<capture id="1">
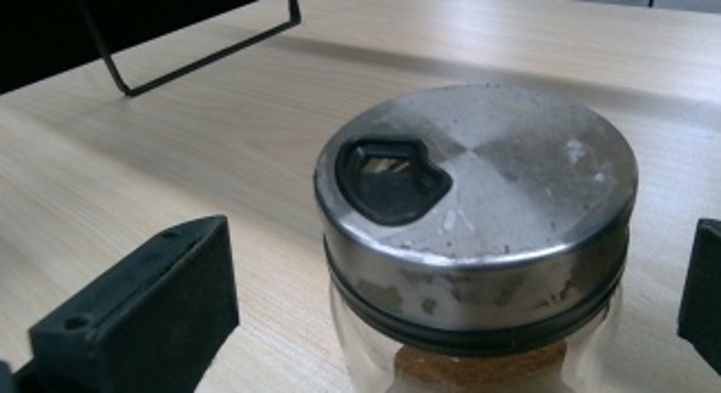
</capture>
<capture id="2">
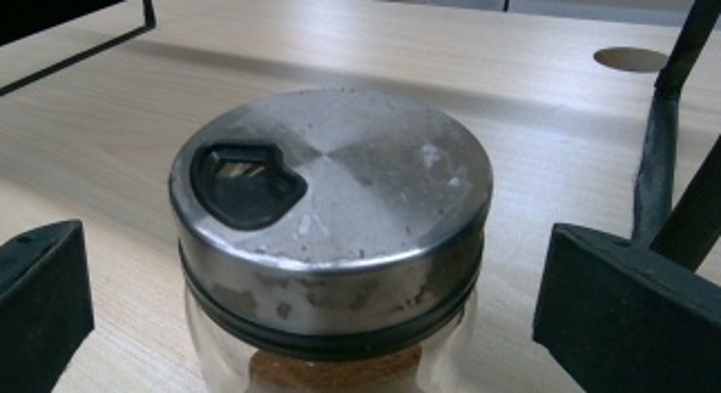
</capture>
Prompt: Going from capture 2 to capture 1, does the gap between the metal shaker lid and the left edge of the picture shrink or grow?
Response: Grow

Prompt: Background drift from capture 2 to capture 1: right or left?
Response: Right

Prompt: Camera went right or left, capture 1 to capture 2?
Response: Right

